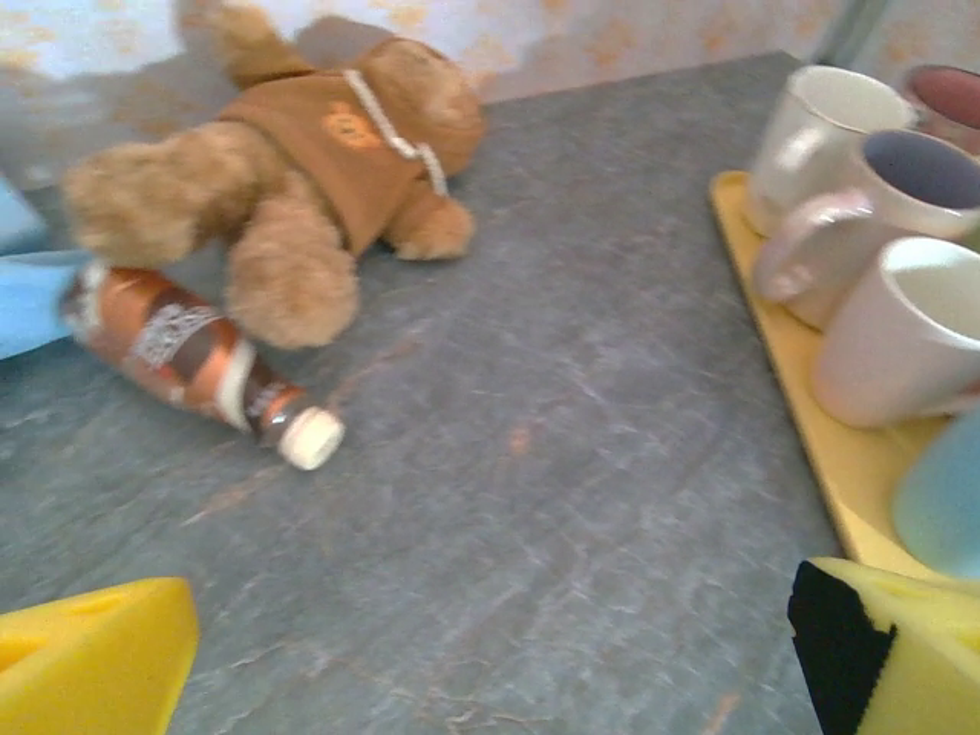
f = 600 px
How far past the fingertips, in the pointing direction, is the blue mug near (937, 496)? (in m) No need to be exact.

0.18m

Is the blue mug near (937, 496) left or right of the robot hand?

right

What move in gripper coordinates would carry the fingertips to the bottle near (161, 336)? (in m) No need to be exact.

0.17m left / 0.05m down / 0.22m forward

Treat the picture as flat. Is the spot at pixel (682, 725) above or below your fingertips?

below

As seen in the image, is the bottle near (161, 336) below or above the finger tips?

above

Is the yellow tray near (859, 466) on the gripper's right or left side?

right

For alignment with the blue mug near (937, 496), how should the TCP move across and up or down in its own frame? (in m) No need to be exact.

0.23m right / 0.12m down

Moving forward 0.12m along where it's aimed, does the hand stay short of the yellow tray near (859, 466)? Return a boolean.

true

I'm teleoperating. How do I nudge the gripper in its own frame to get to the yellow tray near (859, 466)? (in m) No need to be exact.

0.23m right / 0.14m down / 0.24m forward

